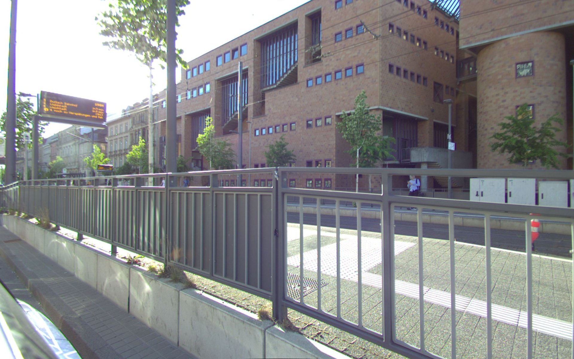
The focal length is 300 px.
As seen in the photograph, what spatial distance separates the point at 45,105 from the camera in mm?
8107

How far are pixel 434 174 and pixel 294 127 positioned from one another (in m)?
16.0

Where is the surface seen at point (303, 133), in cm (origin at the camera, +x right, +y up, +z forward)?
(238, 485, 3316)

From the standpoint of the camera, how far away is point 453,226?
32.0ft

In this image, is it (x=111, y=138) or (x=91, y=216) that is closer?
(x=91, y=216)

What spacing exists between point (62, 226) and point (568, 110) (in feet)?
106

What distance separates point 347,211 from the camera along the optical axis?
12.6 meters

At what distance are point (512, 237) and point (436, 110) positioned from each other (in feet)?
97.3

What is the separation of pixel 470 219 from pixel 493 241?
2.46 metres

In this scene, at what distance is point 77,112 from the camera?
8.73m

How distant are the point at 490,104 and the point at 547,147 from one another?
26.0ft

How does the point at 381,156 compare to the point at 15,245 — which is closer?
the point at 15,245

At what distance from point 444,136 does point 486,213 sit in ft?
94.3

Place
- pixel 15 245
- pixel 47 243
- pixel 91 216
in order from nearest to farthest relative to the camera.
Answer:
pixel 91 216, pixel 47 243, pixel 15 245

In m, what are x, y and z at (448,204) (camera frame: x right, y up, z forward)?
(7.15, -1.07, 12.81)

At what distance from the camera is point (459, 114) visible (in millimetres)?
37795

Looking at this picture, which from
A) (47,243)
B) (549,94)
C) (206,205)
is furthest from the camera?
(549,94)

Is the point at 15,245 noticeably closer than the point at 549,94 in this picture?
Yes

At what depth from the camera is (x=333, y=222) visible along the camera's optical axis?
35.9 ft

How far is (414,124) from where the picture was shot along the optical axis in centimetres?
3334

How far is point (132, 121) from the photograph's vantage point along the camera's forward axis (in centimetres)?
6383

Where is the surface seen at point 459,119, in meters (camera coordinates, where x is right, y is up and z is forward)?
(22.43, 7.22, 37.70)

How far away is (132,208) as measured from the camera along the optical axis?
3382mm
